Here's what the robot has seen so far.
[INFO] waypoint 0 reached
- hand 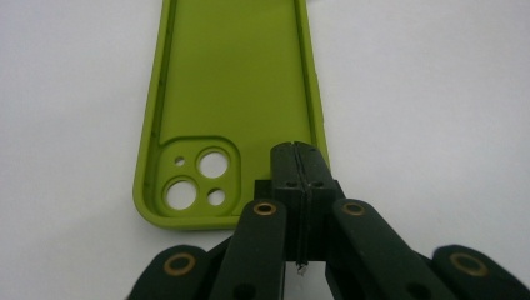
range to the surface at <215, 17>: 16 centimetres.
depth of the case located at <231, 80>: 13 centimetres.
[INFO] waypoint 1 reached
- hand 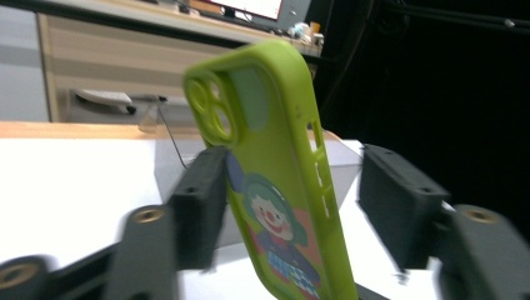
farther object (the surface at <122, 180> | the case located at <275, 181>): The surface at <122, 180>.
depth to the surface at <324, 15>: 196 centimetres.
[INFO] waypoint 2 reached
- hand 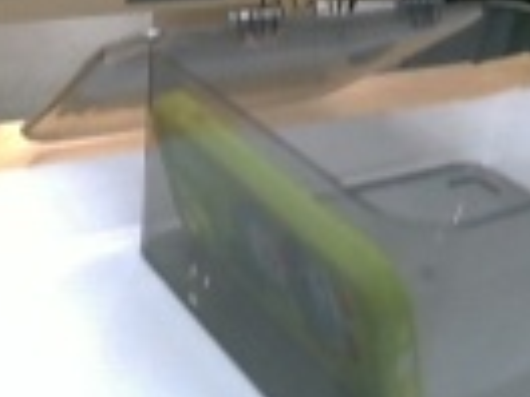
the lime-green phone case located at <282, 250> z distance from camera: 29 centimetres.
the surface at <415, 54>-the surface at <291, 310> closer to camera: The surface at <291, 310>.
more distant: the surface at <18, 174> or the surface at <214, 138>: The surface at <18, 174>.
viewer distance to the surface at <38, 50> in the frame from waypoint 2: 227 centimetres.
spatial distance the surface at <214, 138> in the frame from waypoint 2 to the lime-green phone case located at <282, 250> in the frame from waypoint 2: 5 centimetres.
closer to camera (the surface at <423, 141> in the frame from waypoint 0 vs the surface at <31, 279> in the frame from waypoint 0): The surface at <31, 279> in the frame from waypoint 0.
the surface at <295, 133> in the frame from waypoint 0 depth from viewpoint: 12 centimetres.
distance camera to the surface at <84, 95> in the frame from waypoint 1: 178 centimetres.
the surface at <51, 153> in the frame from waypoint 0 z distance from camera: 12 centimetres.
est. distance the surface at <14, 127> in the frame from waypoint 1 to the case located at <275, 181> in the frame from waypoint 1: 51 centimetres.
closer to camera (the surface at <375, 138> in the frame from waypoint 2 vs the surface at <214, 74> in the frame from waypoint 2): The surface at <214, 74> in the frame from waypoint 2.
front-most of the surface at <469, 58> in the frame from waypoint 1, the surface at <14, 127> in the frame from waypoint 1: The surface at <14, 127> in the frame from waypoint 1.
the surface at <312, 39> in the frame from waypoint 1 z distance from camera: 176 centimetres.
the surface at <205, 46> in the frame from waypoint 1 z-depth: 143 centimetres.
